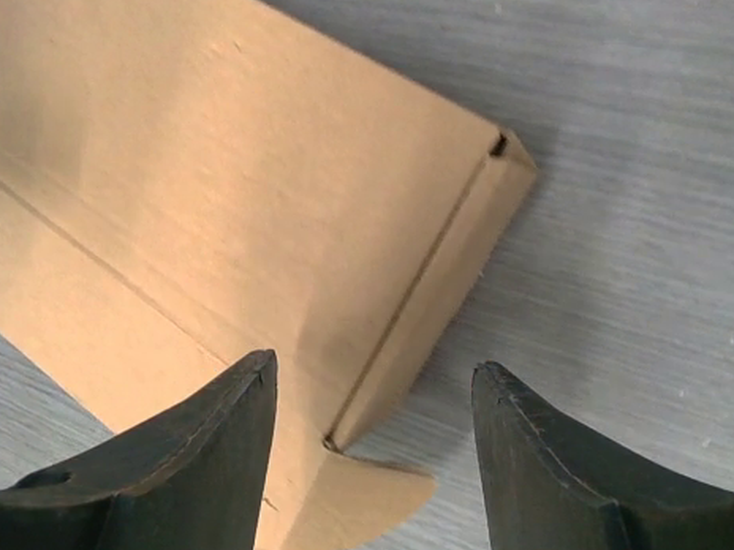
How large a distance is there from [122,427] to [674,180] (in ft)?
0.599

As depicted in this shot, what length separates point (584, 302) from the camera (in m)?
0.188

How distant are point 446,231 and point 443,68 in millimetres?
75

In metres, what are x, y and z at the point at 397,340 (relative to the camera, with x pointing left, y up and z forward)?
(-0.008, -0.017, 0.157)

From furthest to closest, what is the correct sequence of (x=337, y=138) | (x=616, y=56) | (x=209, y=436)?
(x=616, y=56), (x=337, y=138), (x=209, y=436)

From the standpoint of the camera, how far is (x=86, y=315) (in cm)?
19.7

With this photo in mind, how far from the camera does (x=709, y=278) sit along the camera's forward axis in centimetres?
17.4

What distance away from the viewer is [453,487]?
21.0cm

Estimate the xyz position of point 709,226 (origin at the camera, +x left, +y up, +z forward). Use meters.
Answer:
(-0.098, 0.014, 0.173)

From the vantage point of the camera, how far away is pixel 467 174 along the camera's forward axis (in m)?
0.146

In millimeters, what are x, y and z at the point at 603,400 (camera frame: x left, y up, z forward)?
(-73, -39, 188)

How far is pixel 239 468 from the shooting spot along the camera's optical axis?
11.2cm

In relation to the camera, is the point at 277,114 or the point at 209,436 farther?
the point at 277,114

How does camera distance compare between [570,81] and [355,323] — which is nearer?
[355,323]

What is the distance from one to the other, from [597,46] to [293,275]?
11.1cm

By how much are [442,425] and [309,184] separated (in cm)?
9.8

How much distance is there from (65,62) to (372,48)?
96 millimetres

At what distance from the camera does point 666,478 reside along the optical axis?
7.5cm

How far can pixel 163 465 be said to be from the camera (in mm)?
81

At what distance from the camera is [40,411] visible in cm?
28.5

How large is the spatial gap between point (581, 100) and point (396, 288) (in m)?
0.085

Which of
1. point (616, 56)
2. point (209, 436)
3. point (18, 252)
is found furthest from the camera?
point (18, 252)

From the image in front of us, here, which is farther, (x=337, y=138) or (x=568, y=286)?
(x=568, y=286)
